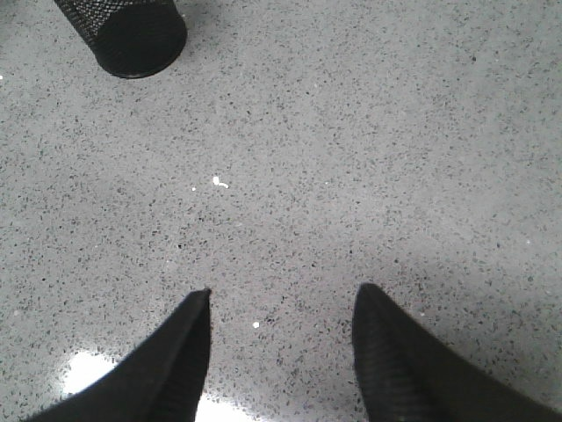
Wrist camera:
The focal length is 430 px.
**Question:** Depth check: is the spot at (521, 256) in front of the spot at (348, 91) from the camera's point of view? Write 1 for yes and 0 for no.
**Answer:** 1

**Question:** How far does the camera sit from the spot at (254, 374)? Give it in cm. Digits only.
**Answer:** 27

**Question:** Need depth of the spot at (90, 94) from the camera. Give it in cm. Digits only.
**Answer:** 37

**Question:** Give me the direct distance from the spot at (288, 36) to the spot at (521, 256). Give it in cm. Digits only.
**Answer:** 25

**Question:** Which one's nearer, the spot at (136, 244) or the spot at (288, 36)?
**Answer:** spot at (136, 244)

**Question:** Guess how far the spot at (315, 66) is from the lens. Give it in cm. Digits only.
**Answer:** 36

